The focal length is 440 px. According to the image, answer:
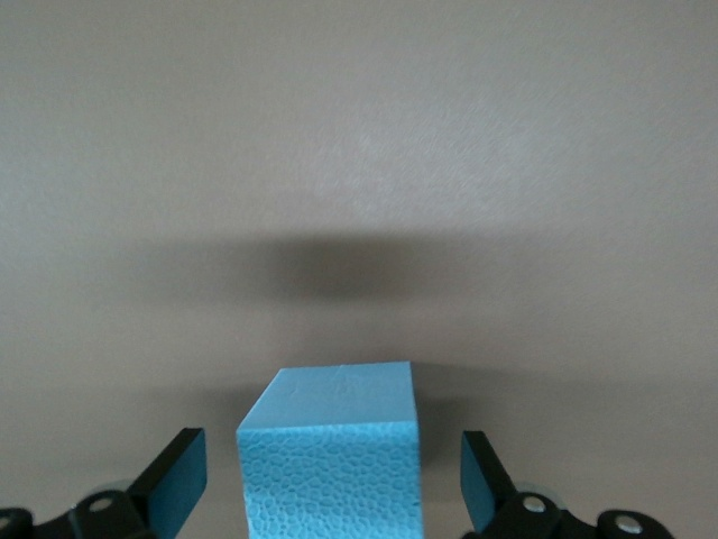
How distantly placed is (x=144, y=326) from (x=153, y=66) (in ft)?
0.360

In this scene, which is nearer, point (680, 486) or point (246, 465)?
point (246, 465)

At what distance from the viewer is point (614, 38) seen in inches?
6.41

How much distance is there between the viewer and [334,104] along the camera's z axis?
0.173m

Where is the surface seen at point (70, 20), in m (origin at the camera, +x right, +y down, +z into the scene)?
(-0.119, -0.103, 0.175)

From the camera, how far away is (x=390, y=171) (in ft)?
0.577

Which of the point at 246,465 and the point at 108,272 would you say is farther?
the point at 108,272

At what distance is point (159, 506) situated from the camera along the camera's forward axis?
0.383 ft

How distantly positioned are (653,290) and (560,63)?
98 mm

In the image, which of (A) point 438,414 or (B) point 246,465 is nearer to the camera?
(B) point 246,465

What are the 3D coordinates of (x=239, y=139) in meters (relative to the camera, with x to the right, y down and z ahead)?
(-0.050, -0.055, 0.178)

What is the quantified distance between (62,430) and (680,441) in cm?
27.8

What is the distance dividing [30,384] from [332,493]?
16.0 centimetres

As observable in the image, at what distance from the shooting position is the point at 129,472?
20.5cm

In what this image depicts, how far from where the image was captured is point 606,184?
0.171 meters

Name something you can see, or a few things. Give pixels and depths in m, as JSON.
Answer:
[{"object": "blue block", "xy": [330, 460], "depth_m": 0.135}]

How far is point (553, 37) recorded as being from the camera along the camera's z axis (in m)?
0.164

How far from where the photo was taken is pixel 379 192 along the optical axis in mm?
177
